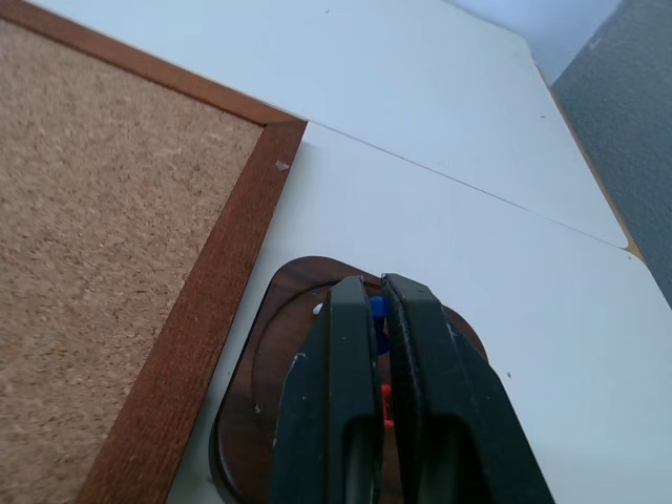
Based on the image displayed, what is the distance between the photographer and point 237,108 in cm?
19.3

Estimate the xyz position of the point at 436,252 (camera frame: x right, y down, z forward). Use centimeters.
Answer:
(5.2, 0.0, 20.4)

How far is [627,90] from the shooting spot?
45.1cm

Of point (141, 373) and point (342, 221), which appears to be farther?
point (342, 221)

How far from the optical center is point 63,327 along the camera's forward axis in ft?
0.352

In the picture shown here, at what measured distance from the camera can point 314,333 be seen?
0.076m

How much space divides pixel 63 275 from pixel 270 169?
87 mm

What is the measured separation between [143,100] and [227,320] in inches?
4.38

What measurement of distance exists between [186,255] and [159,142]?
0.056 m

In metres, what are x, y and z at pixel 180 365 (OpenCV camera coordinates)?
(-0.040, 0.030, 0.110)

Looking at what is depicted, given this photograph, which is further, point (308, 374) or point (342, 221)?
point (342, 221)

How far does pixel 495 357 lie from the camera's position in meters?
0.172

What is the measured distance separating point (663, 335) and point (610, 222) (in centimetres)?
10.0

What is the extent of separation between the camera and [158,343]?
0.112 metres

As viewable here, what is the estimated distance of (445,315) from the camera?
7.6cm

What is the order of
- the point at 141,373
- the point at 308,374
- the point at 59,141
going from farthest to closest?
the point at 59,141 > the point at 141,373 > the point at 308,374

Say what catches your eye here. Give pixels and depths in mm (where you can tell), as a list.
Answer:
- tray [274, 356]: 125 mm
- blue pushpin [378, 309]

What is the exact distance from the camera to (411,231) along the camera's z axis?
206mm
